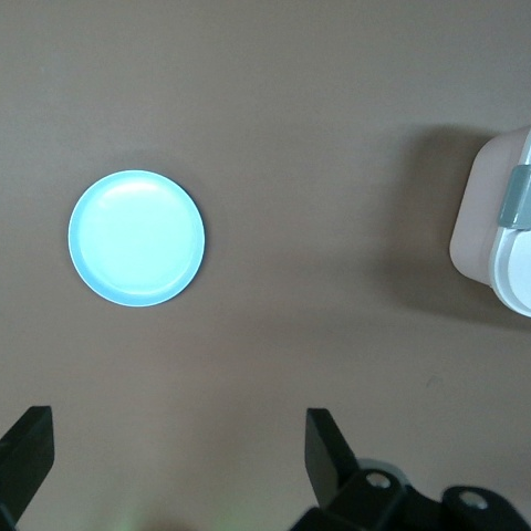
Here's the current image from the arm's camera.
Forward distance along the gripper's axis, fingertips to the grey clip in cm? Tell me briefly.
Something like 27.7 centimeters.
What horizontal-and-vertical displacement aligns the gripper with the grey clip in cm? Answer in a sentence.
You'd go 33.2 centimeters to the right and 11.2 centimeters up.
